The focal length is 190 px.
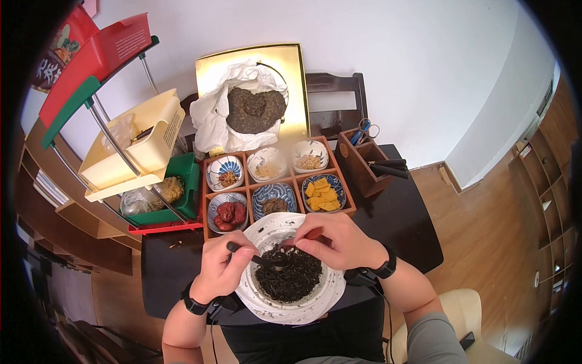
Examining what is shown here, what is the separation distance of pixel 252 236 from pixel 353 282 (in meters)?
0.21

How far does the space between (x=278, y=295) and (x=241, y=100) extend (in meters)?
0.46

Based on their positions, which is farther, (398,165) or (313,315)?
(398,165)

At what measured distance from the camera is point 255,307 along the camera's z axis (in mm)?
281

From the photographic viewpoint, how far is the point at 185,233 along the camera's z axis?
0.39 metres

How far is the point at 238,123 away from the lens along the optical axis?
44.3 centimetres

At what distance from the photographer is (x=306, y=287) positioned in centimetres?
31.7

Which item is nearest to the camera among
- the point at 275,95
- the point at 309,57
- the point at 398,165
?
the point at 398,165

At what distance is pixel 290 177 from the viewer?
42.1cm

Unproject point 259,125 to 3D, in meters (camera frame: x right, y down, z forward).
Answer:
(-0.102, -0.151, 0.454)

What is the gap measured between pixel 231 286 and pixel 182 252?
24.2 centimetres

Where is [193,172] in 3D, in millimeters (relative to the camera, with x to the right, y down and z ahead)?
(-248, -28, 386)

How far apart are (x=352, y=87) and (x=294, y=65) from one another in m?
0.21

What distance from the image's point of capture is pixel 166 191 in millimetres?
389

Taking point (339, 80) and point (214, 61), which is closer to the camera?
point (214, 61)

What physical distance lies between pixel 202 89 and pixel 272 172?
0.29 m

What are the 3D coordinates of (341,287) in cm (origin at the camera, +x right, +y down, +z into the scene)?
(7.7, 19.1, 30.1)

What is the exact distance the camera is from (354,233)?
242 millimetres

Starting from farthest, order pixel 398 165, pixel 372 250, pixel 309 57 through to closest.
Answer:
1. pixel 309 57
2. pixel 398 165
3. pixel 372 250

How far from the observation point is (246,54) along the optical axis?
0.38 meters

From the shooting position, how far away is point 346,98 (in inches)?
24.89

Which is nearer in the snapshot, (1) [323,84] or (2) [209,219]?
(2) [209,219]

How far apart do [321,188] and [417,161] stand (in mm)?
1424
